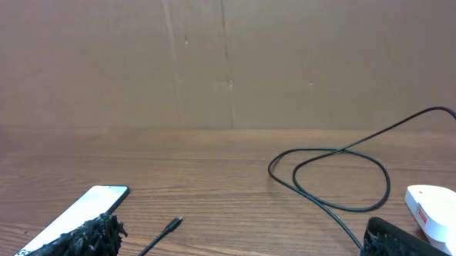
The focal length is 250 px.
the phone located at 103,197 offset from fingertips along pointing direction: 262 mm.
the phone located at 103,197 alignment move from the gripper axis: 237 mm left, 192 mm down.
